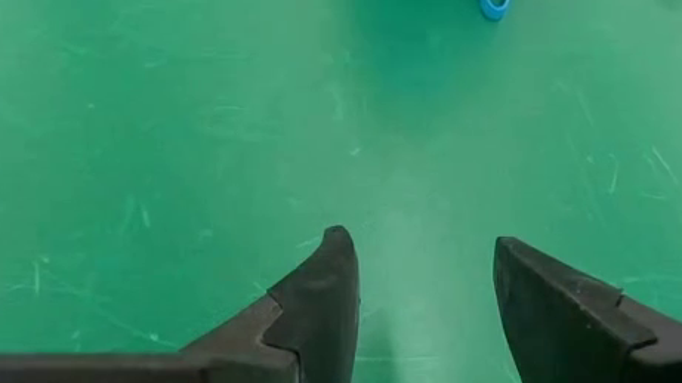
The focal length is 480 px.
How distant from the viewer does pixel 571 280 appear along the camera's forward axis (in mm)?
79

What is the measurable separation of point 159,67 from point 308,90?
0.201 feet

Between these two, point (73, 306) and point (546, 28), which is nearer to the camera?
point (73, 306)

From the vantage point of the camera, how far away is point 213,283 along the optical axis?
0.167m

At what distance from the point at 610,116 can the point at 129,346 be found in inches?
8.52

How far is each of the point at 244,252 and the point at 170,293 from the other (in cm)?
2.7

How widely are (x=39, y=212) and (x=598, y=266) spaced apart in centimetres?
20.5

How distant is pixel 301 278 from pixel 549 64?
0.631 feet

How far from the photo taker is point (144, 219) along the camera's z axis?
0.174 meters

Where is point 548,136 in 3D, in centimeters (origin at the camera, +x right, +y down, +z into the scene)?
(9.2, -2.4, 20.5)

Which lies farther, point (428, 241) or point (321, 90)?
point (321, 90)

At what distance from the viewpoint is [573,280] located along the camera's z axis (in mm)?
79

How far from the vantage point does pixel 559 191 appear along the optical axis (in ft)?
0.636

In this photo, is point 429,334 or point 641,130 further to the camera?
point 641,130

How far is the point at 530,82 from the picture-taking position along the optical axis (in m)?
0.217

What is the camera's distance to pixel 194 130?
0.624ft

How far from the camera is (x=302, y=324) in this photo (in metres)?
0.066

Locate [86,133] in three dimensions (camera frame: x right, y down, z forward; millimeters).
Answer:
(-94, -22, 186)

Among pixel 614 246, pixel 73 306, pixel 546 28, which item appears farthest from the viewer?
pixel 546 28

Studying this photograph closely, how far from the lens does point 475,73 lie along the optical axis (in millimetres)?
215

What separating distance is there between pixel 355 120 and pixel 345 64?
29 mm

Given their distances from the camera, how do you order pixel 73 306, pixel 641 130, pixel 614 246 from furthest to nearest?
1. pixel 641 130
2. pixel 614 246
3. pixel 73 306

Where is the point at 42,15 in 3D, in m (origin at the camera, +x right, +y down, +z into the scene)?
(-0.123, -0.073, 0.206)
